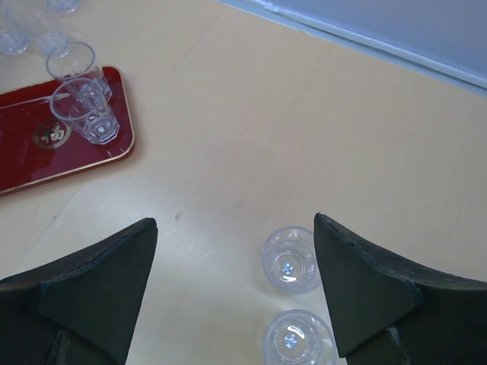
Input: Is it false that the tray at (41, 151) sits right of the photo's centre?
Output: Yes.
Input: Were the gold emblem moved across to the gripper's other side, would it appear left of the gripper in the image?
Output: No.
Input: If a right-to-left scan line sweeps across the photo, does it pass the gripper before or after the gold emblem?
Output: Before.
